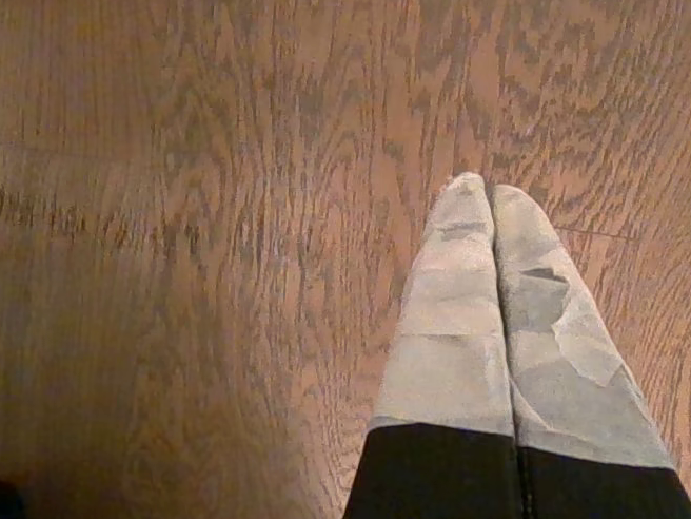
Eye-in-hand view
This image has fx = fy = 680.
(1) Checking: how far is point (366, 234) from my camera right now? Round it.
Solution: Approx. 22 in
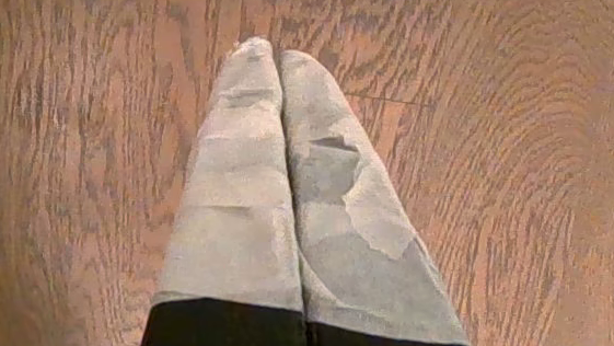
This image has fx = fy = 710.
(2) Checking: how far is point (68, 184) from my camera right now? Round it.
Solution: Approx. 21 in
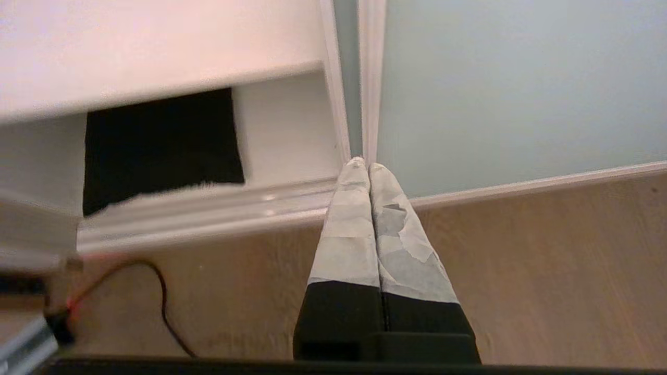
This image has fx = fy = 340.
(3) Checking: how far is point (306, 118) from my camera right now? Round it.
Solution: Approx. 37 in
